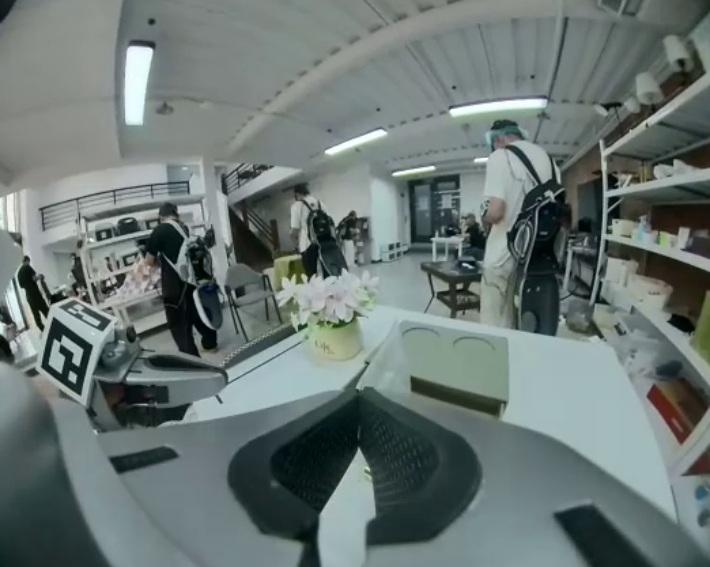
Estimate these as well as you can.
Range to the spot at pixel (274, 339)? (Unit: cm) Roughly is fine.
51 cm
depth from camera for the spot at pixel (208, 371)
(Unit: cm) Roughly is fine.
18 cm
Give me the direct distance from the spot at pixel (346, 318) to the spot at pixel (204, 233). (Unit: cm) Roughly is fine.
379 cm
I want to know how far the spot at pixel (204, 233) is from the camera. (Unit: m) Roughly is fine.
3.04 m
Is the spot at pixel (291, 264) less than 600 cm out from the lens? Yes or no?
yes
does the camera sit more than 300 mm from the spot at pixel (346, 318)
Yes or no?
yes
